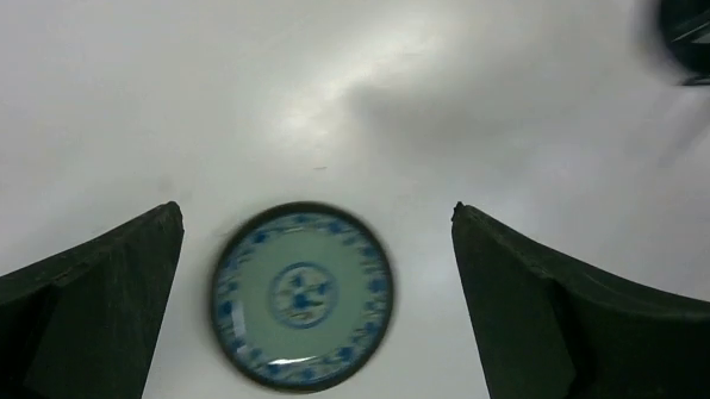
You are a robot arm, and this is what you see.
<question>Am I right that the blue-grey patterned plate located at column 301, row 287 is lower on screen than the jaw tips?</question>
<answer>yes</answer>
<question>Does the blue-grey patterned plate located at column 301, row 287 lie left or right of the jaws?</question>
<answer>left</answer>
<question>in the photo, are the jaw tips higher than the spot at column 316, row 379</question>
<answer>yes</answer>
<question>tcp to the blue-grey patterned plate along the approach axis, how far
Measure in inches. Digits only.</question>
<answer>3.2</answer>
